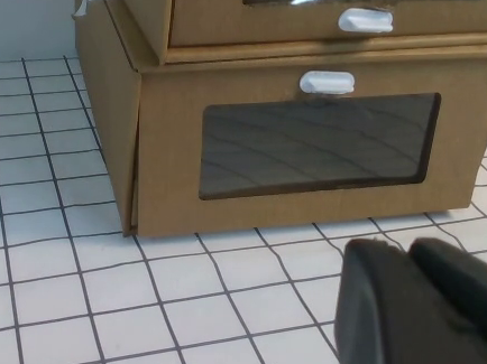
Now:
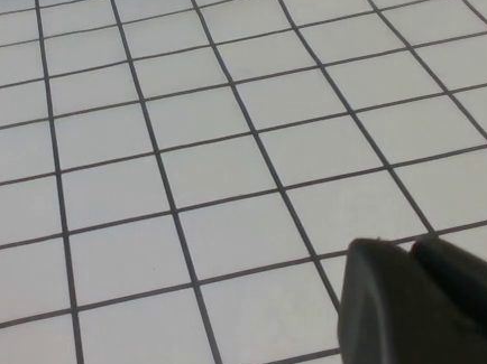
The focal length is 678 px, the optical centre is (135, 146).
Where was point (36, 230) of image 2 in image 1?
out of view
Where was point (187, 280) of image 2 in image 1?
out of view
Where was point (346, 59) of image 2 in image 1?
[199, 343]
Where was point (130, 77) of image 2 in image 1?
[15, 347]
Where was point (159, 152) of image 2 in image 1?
out of view
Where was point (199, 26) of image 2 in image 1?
[80, 293]
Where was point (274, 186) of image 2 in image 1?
out of view
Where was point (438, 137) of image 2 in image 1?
out of view
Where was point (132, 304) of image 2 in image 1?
out of view
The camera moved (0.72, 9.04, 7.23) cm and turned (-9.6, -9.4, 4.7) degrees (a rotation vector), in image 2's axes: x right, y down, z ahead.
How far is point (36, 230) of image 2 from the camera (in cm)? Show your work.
Same point in image 1: out of view, so can't triangulate
Depth by eye ≈ 29.3 cm
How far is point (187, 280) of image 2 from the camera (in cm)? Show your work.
Same point in image 1: out of view, so can't triangulate
Depth by eye ≈ 26.6 cm
